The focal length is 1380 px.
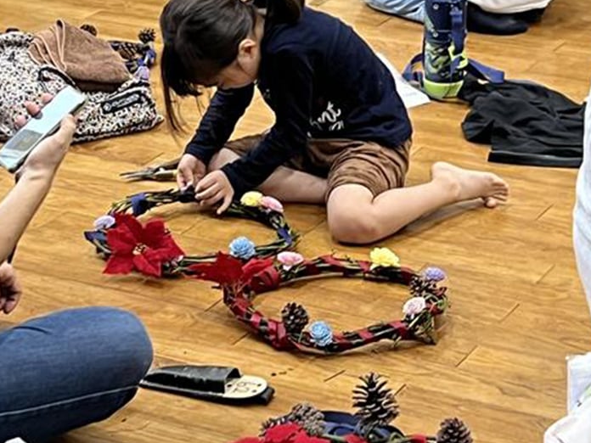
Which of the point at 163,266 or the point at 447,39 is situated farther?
the point at 447,39

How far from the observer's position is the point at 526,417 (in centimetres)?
192

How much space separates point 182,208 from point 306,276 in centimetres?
38

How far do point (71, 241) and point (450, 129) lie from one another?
3.00 feet

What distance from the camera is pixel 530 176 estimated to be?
8.90 ft

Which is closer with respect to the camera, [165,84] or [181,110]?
[165,84]

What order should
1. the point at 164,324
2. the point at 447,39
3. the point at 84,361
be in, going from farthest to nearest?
1. the point at 447,39
2. the point at 164,324
3. the point at 84,361

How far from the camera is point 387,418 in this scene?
170 centimetres

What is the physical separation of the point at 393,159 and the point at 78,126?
0.70 meters

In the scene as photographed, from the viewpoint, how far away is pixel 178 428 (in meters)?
1.90

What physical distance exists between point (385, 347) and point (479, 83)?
1.16m

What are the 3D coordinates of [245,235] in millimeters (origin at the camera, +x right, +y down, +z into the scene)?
(-90, 25, 2486)

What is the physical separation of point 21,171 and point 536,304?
922mm

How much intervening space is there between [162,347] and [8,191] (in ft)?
2.21

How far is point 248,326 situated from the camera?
2156 mm

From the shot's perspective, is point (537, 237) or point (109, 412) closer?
point (109, 412)

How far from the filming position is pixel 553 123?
2904mm

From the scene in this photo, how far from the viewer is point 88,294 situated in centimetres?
227

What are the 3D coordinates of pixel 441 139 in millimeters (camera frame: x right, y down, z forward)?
(308, -172, 2896)

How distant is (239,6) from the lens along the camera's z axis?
2426mm

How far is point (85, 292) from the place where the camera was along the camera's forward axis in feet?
7.48

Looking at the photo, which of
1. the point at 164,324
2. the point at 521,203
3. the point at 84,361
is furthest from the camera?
the point at 521,203

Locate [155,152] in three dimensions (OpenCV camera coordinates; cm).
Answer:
(-29, -14, 284)
